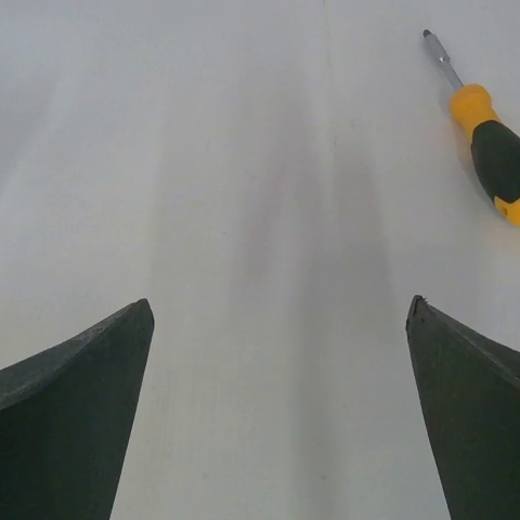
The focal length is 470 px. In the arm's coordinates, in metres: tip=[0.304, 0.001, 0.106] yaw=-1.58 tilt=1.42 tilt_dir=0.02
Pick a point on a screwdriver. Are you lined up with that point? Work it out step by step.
Screwdriver: pixel (508, 170)
Spot straight below the gripper: (311, 392)
Offset right in the picture ≈ 0.115 m
Offset up in the picture ≈ 0.111 m
Picture right, in the arm's axes = (cos(yaw), sin(yaw)) = (cos(-1.58), sin(-1.58)) = (-0.009, -1.000)
Picture up, in the arm's axes = (-sin(yaw), cos(yaw)) = (1.000, -0.009)
Move = offset right * picture right + offset up * picture up = 0.115 * (-0.009, -1.000) + 0.111 * (1.000, -0.009) = (0.110, -0.116) m
Target = tip + move = (0.304, 0.001) + (0.110, -0.116) = (0.414, -0.115) m
Length of the move = sqrt(0.110^2 + (-0.116)^2) = 0.160 m
Lined up (within 0.02 m)? 0.160 >= 0.02, so no
